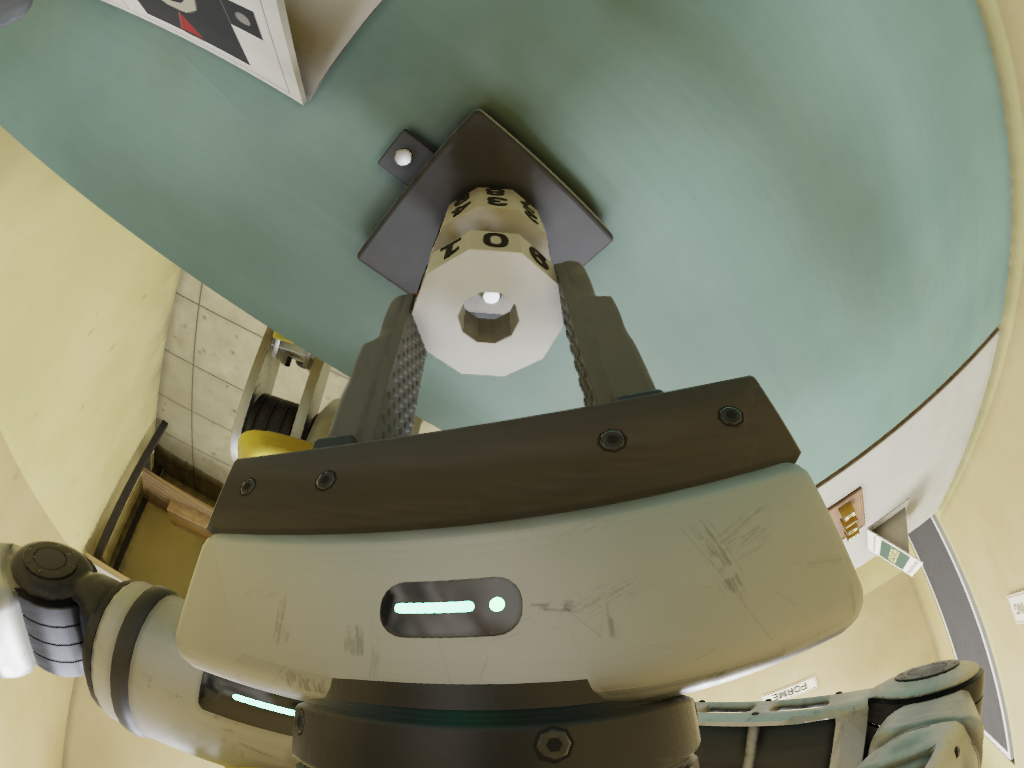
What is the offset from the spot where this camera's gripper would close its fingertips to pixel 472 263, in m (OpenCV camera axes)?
(-0.004, -0.007, -0.025)

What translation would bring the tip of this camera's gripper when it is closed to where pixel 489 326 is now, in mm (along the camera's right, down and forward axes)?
(0, 10, 4)

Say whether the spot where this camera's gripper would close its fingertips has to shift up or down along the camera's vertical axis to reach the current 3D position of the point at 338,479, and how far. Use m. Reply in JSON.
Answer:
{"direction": "down", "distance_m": 0.049}

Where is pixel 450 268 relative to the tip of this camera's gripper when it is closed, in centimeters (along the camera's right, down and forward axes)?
(-1.1, -0.5, -2.4)

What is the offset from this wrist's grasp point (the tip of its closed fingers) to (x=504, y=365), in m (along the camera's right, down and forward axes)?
(0.006, 0.025, 0.003)

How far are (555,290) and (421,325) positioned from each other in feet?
0.160

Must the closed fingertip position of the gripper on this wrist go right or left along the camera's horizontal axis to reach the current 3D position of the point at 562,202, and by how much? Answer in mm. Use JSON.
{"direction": "right", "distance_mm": 34}

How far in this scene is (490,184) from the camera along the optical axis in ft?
0.583

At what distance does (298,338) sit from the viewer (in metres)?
0.258

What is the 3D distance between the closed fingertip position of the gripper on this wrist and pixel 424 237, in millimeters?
73

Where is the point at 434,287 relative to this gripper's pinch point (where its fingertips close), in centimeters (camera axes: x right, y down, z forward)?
(-1.7, 0.0, -2.0)

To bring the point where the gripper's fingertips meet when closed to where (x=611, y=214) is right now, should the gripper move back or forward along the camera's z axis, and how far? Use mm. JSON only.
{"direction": "forward", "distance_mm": 64}

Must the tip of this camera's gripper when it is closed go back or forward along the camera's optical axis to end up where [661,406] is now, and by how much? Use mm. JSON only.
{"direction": "back", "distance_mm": 85}

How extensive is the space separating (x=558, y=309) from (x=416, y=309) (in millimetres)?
50

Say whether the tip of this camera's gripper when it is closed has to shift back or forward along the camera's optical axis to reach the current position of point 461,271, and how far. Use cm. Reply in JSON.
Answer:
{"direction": "back", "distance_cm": 2.4}

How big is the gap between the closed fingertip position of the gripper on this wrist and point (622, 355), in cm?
7.0

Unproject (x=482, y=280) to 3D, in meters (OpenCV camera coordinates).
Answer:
(-0.010, -0.034, 0.128)

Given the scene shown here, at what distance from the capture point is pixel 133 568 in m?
1.325

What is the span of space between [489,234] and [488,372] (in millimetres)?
53

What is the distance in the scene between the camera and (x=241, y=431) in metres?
0.439
